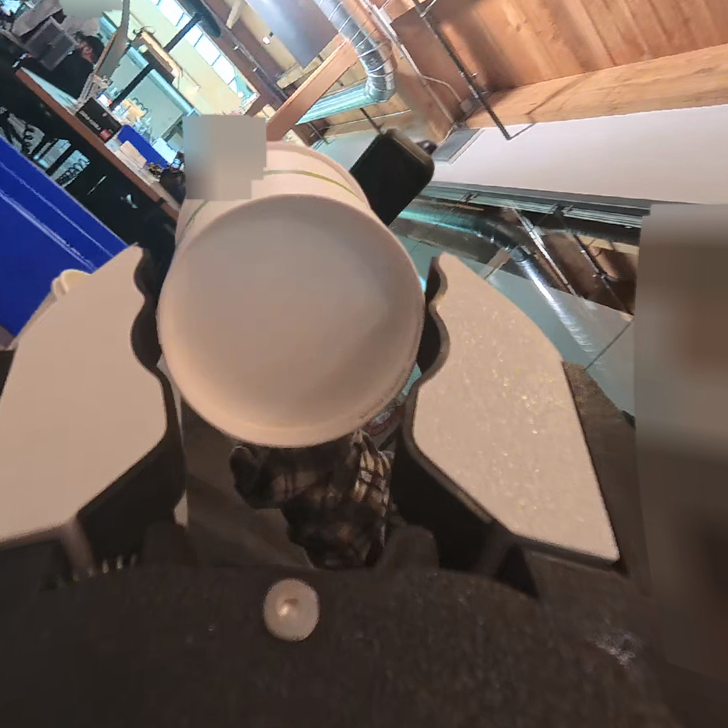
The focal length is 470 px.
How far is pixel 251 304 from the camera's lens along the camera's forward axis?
10.6cm

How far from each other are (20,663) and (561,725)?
0.050 meters

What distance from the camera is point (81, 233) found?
0.553 metres

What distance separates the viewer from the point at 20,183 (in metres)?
0.504

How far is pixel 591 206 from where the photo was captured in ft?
8.975

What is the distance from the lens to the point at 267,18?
3.637m

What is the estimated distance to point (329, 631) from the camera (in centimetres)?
5.3

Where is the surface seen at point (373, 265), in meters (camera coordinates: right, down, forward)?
(0.001, -0.023, 0.104)

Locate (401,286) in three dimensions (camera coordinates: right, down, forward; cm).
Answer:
(0.8, -1.9, 10.8)

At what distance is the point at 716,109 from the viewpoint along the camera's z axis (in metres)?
2.434

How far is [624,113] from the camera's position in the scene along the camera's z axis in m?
2.893

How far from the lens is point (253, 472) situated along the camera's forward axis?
1.277 ft

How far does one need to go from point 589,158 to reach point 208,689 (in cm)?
337.3

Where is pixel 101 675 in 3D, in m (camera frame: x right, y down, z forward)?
(-0.025, 0.029, 0.047)
